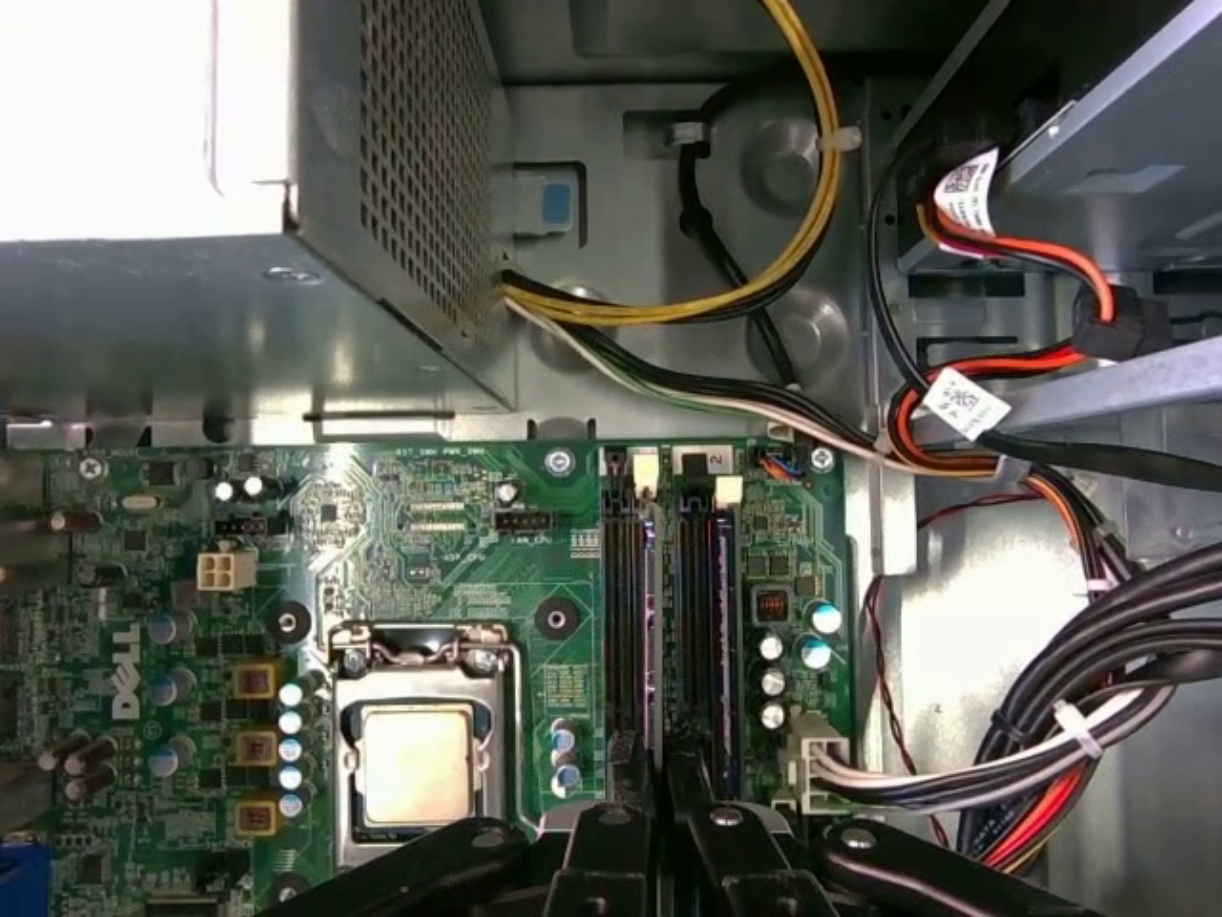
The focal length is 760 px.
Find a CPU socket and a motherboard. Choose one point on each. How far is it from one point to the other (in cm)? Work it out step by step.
CPU socket: pixel (422, 707), depth ≈ 20.3 cm
Motherboard: pixel (287, 660), depth ≈ 20.9 cm
Difference in the image plane ≈ 4.1 cm
Depth difference = 20.9 − 20.3 = 0.6 cm
Total distance = √(difference in the image plane² + depth difference²) = √(4.1² + 0.6²) = 4.1 cm
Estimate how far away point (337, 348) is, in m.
0.13
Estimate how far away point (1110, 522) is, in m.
0.18
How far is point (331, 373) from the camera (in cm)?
14.9
